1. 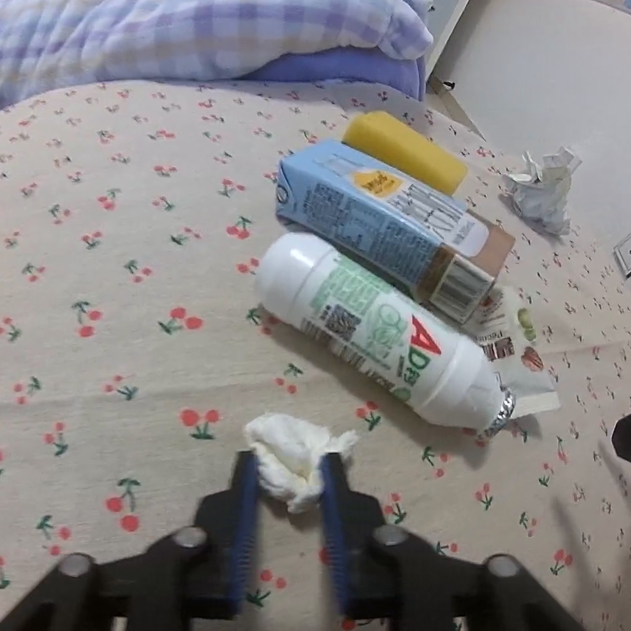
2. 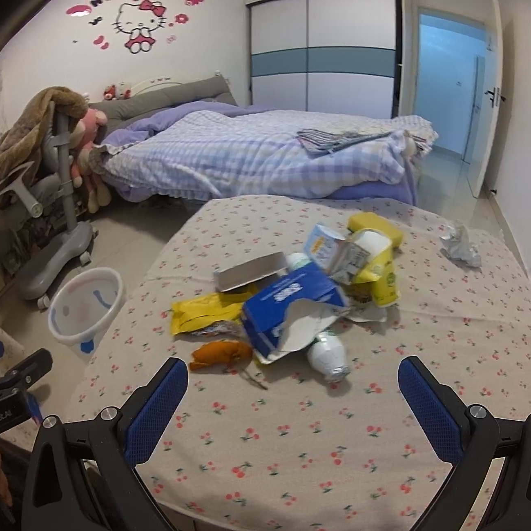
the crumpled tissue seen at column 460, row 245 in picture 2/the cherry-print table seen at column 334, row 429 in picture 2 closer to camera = the cherry-print table
